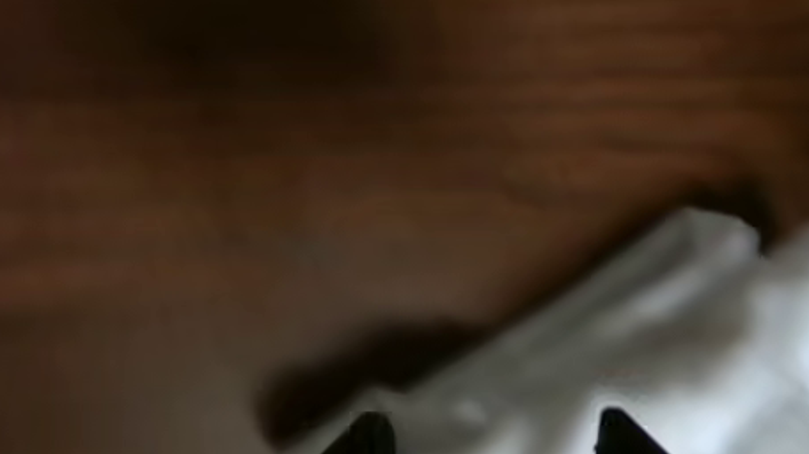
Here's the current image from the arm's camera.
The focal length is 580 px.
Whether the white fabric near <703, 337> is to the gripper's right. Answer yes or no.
Yes

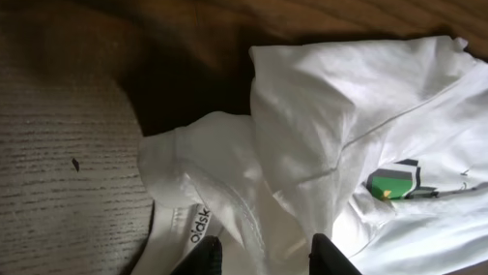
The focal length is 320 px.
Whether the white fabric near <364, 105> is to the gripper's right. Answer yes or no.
Yes

